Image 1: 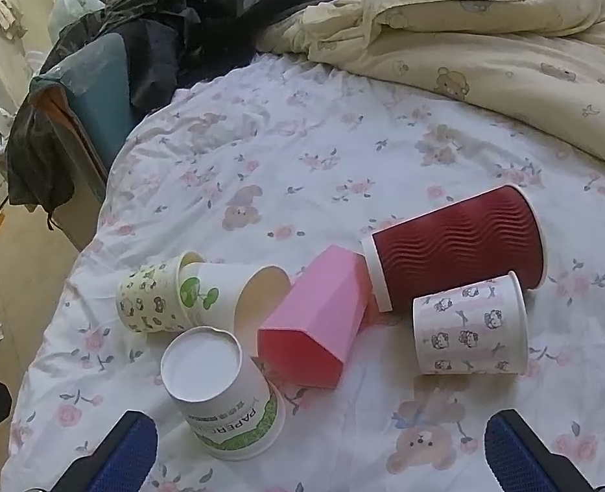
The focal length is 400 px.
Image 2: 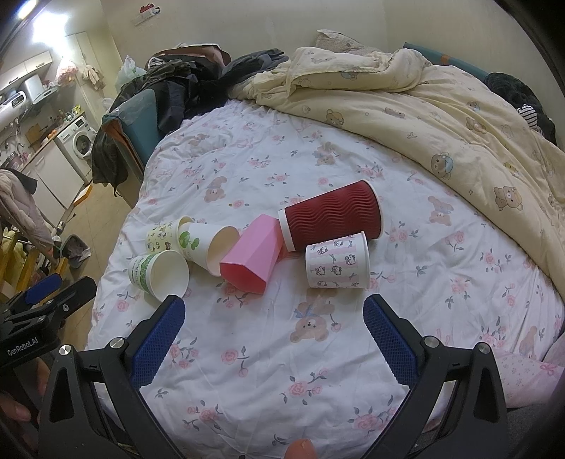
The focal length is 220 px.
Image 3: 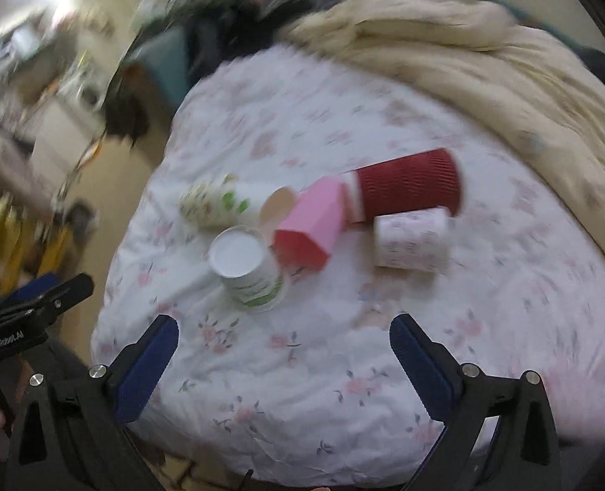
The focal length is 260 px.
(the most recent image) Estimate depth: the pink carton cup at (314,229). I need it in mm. About 245 millimeters.
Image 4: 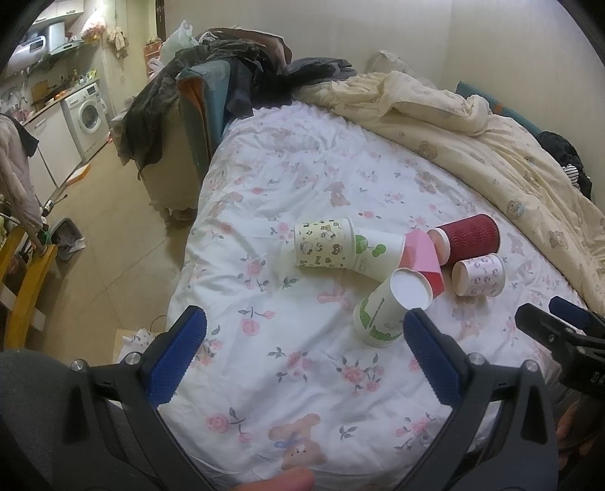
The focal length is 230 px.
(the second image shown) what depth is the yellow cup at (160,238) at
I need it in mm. About 290 millimeters.
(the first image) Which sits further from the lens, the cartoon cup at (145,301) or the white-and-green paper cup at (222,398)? The cartoon cup.
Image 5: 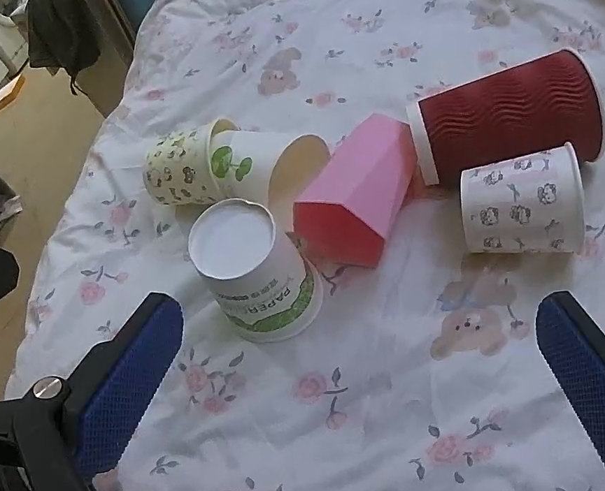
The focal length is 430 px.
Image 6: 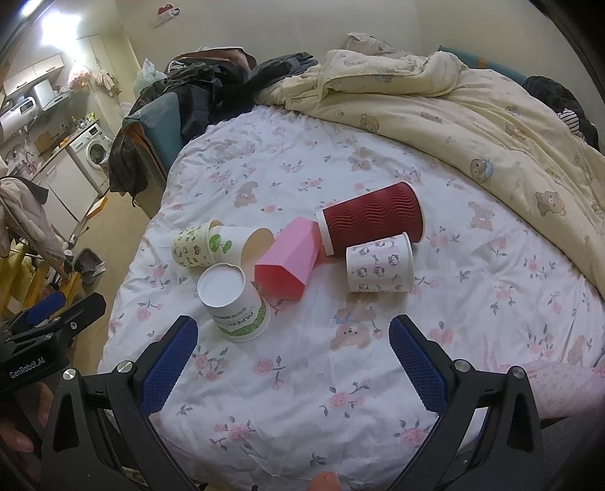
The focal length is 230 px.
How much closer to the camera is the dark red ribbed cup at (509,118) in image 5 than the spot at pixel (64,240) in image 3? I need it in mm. 739 millimeters.
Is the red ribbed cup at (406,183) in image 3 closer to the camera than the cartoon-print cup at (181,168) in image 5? Yes.
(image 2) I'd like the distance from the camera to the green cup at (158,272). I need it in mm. About 256 millimeters.
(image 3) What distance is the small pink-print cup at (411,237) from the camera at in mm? About 226 millimeters.
